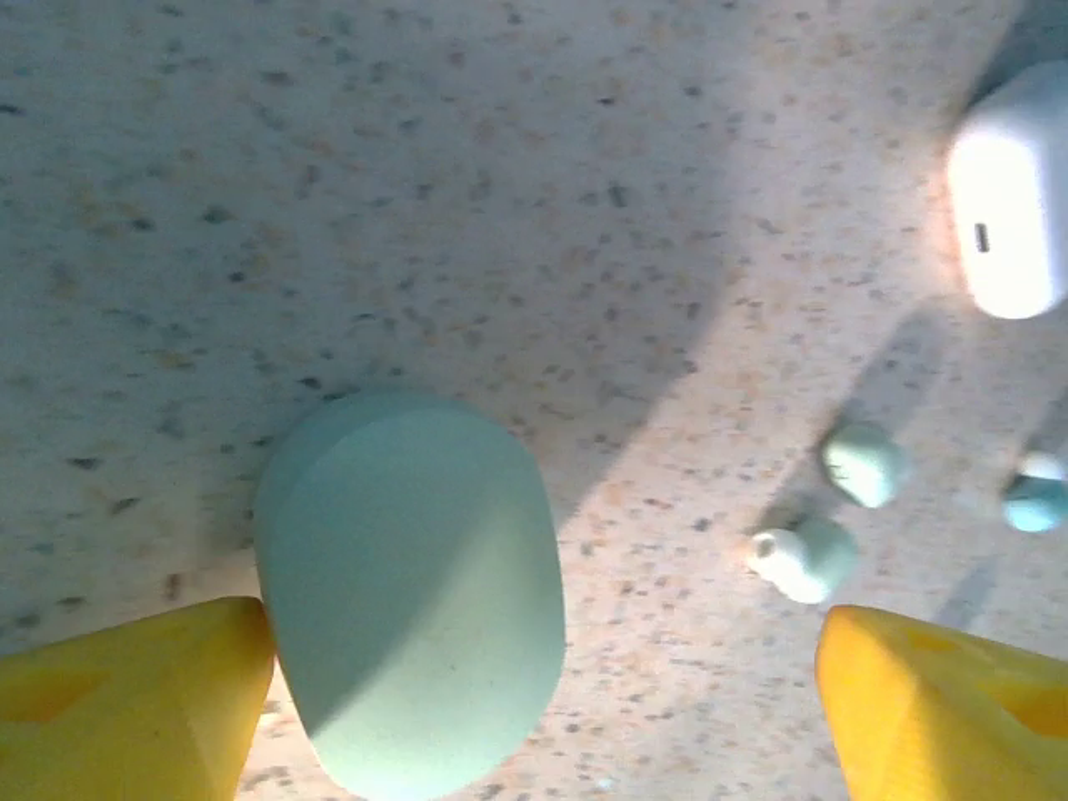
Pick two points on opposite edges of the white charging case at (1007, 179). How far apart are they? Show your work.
True span: about 5.8 cm
Edge pixels: (1007, 82), (1007, 317)
Apparent span = 317 - 82 = 235 px
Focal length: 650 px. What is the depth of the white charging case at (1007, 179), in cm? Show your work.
Depth = focal length * true span / apparent span = 650 * 5.8 / 235 = 16.0 cm
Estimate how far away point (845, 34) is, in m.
0.139
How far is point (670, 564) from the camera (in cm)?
14.3
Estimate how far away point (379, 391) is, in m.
0.103
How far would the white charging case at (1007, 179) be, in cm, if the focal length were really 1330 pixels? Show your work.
Depth = focal length * true span / apparent span = 1330 * 5.8 / 235 = 32.8 cm
